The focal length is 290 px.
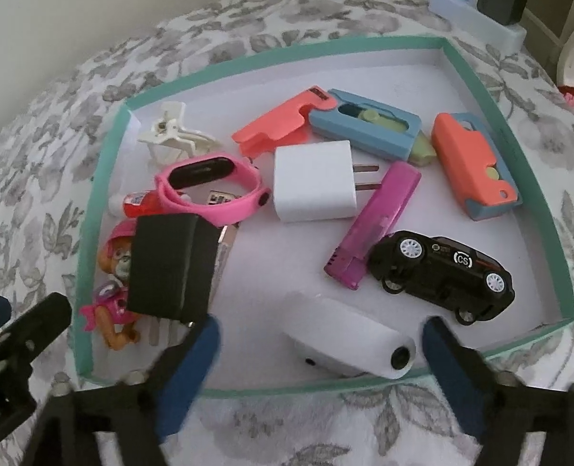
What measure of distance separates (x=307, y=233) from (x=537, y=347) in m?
0.157

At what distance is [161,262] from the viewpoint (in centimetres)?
13.0

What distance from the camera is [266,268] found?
166 millimetres

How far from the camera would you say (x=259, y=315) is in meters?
0.157

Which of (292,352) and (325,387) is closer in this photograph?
(325,387)

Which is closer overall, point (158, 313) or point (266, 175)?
point (158, 313)

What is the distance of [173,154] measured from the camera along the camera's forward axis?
19.7 cm

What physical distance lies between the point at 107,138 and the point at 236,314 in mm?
185

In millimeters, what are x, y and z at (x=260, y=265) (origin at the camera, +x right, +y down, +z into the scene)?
(-15, 19, 167)

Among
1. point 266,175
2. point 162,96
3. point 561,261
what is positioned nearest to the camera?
point 561,261

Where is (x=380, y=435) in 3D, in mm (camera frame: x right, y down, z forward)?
(46, 105, 120)

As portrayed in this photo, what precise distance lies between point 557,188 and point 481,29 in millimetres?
198

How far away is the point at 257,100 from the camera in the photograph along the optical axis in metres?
0.220

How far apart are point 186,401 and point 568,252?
0.226 metres

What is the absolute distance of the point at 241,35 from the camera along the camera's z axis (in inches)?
10.93

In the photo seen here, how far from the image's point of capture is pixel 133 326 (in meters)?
0.165

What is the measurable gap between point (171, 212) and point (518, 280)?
0.201 metres

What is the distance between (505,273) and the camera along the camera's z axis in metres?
0.108

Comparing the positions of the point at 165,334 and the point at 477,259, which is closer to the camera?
the point at 477,259

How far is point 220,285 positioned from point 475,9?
0.362 metres

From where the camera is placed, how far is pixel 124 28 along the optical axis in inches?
15.16

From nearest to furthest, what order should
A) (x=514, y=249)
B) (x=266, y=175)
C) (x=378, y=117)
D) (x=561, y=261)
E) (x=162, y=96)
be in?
(x=561, y=261)
(x=514, y=249)
(x=378, y=117)
(x=266, y=175)
(x=162, y=96)

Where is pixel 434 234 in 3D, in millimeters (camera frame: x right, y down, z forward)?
(84, 1, 152)
